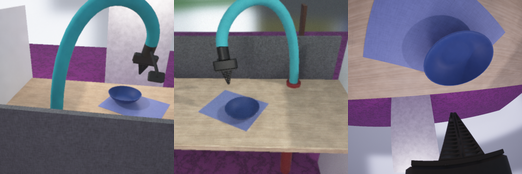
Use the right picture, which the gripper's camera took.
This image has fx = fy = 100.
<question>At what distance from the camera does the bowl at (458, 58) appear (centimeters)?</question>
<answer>26.6 centimeters</answer>
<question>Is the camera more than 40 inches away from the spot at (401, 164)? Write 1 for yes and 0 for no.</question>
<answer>1</answer>
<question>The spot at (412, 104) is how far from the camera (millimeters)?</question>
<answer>1954 millimeters</answer>
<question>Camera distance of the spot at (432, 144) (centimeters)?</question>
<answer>157.8 centimeters</answer>
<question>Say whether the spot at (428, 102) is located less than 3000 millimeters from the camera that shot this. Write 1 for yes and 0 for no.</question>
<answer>1</answer>
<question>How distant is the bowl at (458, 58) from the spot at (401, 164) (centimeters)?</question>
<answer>179.5 centimeters</answer>
